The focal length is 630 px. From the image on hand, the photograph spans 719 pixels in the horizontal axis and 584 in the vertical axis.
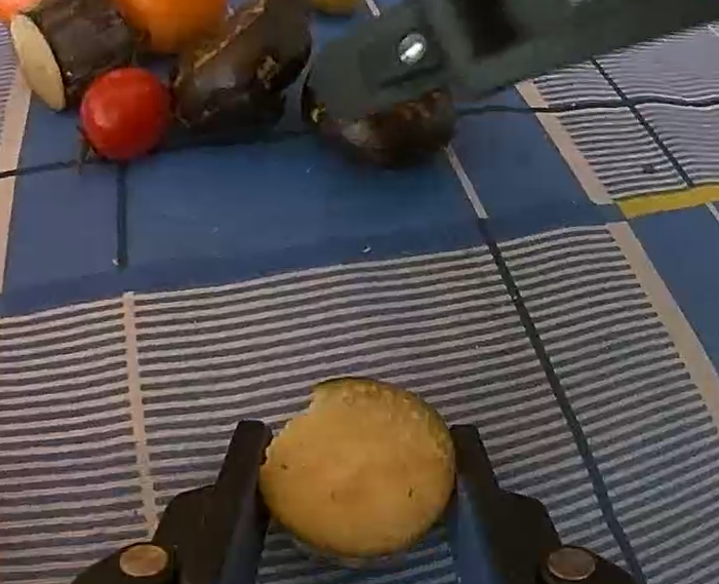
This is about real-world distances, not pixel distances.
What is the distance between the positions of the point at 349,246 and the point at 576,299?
0.200 feet

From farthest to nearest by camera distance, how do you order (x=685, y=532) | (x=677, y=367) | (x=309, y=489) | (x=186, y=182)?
(x=186, y=182) > (x=677, y=367) > (x=685, y=532) > (x=309, y=489)

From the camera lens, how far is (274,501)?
98mm

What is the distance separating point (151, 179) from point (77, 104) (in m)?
0.045

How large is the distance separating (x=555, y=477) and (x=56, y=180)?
15.4 centimetres

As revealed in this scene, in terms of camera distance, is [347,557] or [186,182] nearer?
[347,557]

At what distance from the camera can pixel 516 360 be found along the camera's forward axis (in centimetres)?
14.7

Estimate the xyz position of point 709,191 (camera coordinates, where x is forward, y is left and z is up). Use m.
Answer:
(0.187, -0.118, 0.033)

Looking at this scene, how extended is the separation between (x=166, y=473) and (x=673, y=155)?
185 mm

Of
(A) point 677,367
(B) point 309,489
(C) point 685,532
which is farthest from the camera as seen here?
(A) point 677,367

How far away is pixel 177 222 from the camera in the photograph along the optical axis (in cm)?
16.2

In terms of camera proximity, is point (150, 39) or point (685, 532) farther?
point (150, 39)

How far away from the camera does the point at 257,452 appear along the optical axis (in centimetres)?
10.3

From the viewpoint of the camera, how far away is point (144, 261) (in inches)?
6.05

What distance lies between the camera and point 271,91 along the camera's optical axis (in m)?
0.162

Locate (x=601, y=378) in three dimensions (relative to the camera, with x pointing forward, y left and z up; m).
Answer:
(0.145, -0.059, -0.021)

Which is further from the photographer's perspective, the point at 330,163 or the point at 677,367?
the point at 330,163

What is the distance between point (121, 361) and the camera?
5.37 inches

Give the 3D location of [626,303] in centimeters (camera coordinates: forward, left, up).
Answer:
(15.8, -7.1, -0.3)

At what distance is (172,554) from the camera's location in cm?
7.6

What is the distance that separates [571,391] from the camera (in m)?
0.143

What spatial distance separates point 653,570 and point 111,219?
159 millimetres

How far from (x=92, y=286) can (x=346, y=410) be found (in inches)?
3.20
